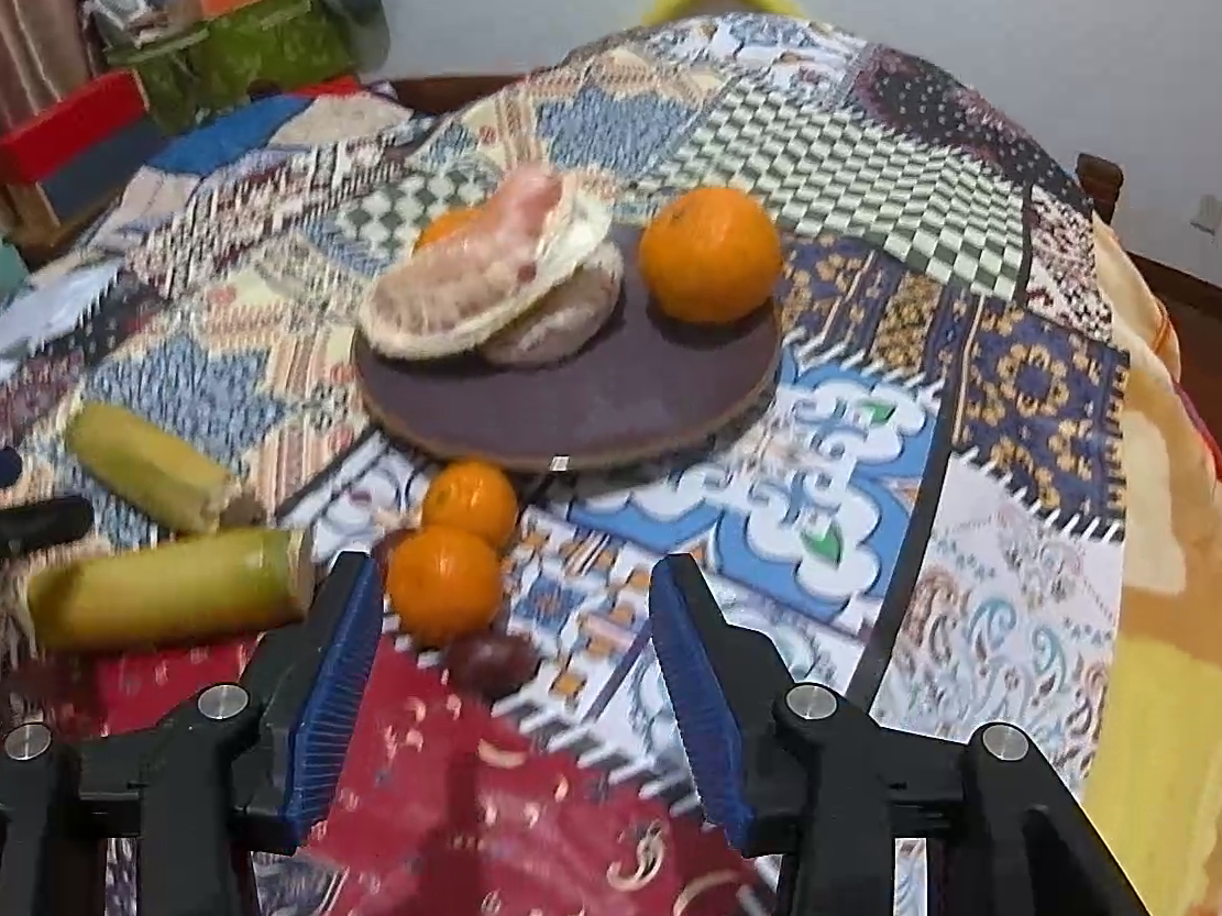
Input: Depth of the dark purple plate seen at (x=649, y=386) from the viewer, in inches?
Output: 11.2 inches
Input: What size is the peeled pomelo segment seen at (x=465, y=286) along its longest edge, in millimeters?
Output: 113 millimeters
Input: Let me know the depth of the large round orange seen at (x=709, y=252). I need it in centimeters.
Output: 27.4 centimeters
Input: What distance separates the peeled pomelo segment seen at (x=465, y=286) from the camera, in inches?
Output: 11.4 inches
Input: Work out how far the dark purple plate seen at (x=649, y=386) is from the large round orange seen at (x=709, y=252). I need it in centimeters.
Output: 6.3 centimeters
